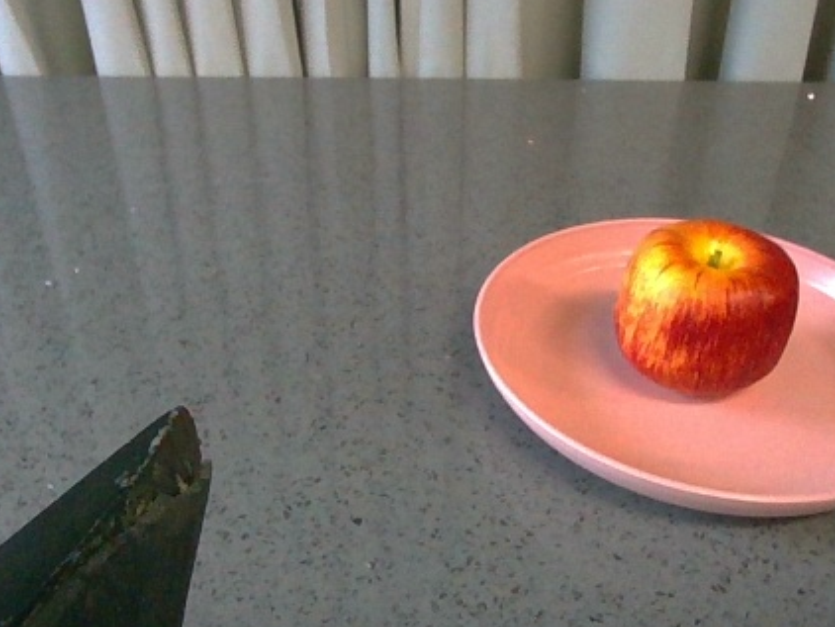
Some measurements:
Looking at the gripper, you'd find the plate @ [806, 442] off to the right in this shot.
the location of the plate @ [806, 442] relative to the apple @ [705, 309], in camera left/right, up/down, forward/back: 4.4 cm right, 5.3 cm down and 1.2 cm forward
